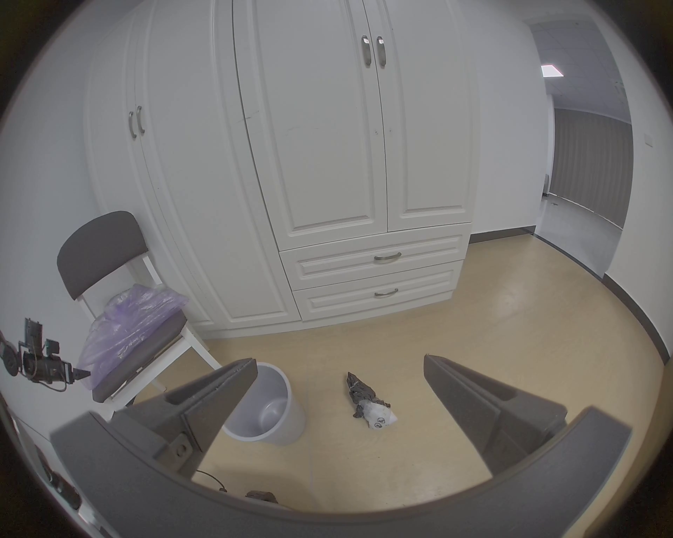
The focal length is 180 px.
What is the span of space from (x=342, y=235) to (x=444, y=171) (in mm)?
437

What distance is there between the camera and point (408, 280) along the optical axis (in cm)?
77.6

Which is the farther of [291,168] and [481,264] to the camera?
[481,264]

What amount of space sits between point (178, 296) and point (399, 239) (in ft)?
2.485

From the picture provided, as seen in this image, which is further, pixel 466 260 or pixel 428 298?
pixel 466 260

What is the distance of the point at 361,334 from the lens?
81.7 cm

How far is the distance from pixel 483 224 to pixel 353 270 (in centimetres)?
139.4

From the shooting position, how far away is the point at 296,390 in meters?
0.625

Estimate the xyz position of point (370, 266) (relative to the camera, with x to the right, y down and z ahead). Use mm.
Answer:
(136, -11, 712)

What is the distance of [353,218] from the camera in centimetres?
60.2

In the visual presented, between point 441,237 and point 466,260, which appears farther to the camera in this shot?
point 466,260

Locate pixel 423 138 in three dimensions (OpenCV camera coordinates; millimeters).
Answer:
(283, -422, 475)

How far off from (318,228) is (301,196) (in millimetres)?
122

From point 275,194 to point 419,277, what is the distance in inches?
26.52

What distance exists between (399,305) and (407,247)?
12.66 inches

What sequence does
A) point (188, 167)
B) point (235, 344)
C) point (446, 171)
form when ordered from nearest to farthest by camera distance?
point (188, 167), point (446, 171), point (235, 344)

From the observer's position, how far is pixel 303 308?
78.9 centimetres

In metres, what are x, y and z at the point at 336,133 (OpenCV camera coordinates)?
(0.000, -0.394, 0.452)

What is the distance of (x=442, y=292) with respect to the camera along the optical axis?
0.860 m

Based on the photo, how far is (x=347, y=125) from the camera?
1.453 ft

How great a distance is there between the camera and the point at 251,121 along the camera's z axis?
1.308 feet

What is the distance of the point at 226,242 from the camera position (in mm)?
587

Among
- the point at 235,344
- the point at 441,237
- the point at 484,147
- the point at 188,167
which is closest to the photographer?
the point at 188,167
